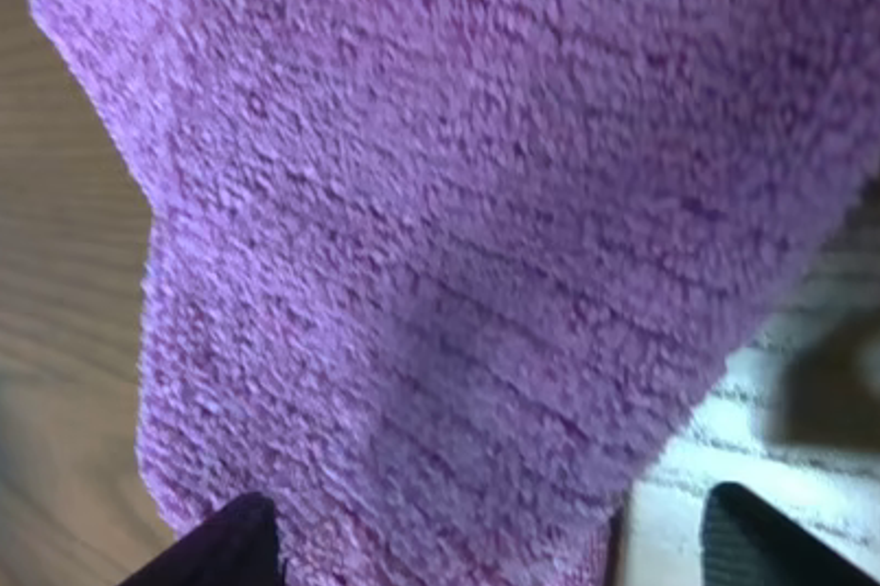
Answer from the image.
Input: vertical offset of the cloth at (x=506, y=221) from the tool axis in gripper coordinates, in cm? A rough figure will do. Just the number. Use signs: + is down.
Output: -4
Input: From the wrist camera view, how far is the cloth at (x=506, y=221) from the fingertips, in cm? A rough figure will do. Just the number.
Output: 4
